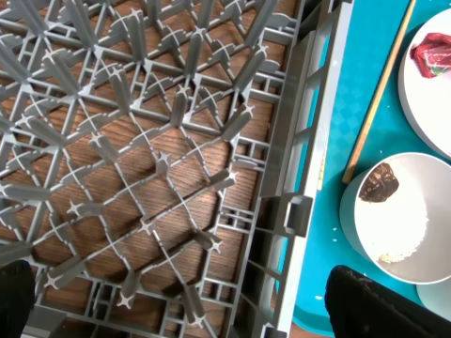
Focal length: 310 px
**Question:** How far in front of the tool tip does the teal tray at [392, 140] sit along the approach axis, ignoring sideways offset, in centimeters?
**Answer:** 24.4

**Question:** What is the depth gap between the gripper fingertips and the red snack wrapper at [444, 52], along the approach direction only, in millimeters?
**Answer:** 285

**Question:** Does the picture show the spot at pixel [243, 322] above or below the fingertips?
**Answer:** below

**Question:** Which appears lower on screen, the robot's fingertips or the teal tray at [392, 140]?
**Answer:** the robot's fingertips

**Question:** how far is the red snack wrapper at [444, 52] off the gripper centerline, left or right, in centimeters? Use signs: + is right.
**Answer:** 28.9

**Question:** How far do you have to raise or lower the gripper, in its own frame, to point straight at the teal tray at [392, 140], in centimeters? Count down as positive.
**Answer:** 4.5

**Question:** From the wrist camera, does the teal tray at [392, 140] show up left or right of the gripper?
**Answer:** right

